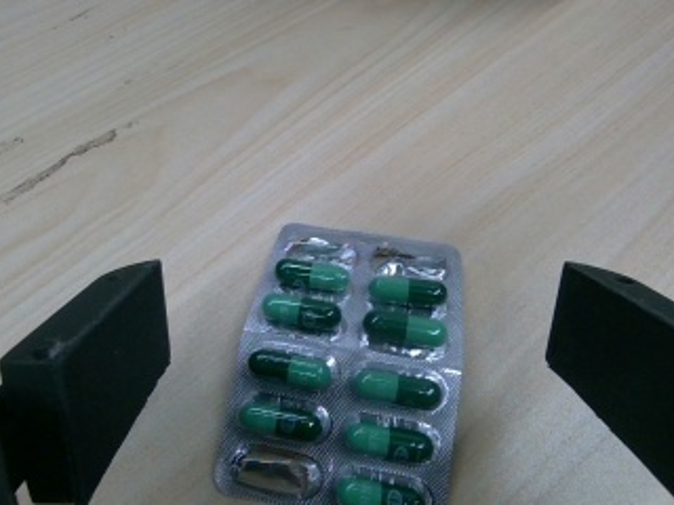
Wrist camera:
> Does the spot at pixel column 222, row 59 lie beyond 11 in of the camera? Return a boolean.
false
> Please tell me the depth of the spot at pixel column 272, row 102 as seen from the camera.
7.1 in
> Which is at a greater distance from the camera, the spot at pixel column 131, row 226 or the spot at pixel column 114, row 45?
the spot at pixel column 114, row 45
